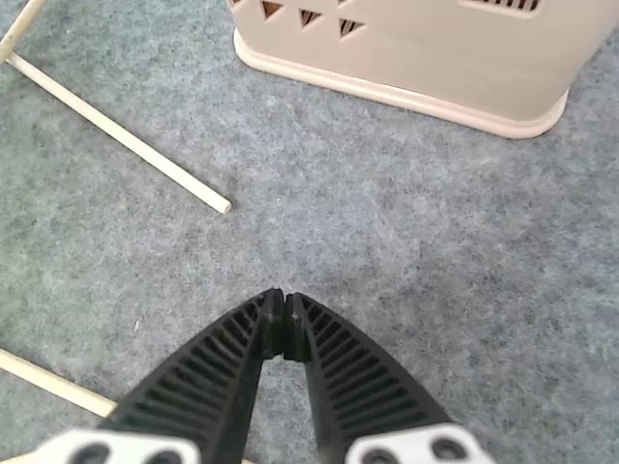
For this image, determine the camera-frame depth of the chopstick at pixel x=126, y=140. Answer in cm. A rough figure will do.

approx. 19 cm

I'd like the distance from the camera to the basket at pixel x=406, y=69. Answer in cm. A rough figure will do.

approx. 17 cm

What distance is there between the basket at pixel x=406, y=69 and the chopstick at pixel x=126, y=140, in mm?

approx. 122 mm

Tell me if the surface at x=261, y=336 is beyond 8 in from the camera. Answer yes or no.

no

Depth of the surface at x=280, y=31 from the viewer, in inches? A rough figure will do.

approx. 7 in

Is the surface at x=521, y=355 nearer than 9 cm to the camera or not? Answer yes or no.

no

